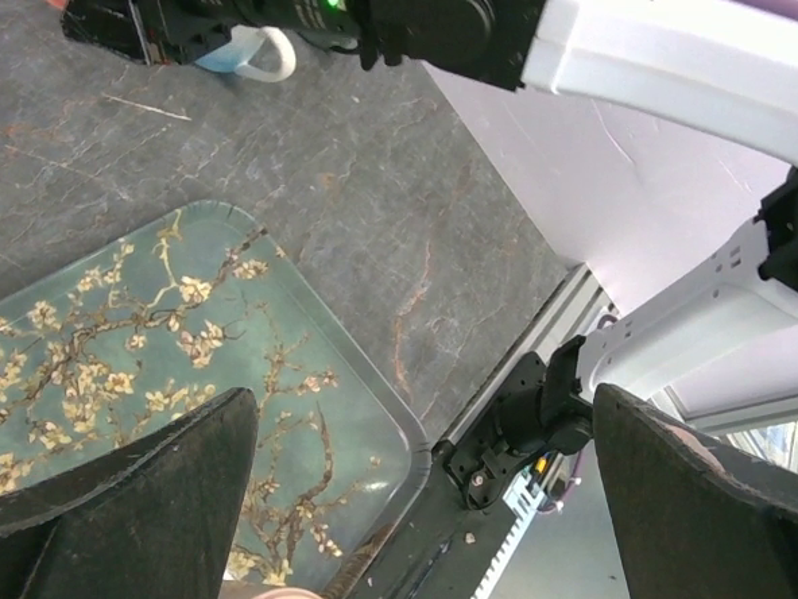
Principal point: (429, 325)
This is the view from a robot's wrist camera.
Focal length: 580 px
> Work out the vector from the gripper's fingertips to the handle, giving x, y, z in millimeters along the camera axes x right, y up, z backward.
(-118, 251, -353)
